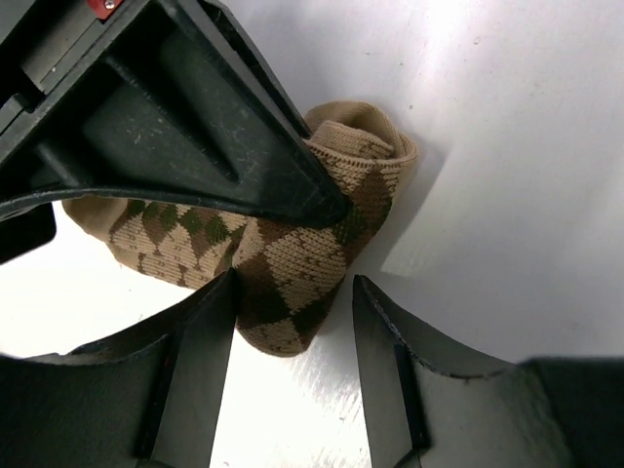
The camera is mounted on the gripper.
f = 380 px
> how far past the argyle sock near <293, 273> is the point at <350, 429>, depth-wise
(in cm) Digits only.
2.2
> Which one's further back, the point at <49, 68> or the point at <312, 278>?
point at <312, 278>
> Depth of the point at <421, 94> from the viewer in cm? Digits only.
15.0
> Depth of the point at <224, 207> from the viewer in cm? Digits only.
12.3
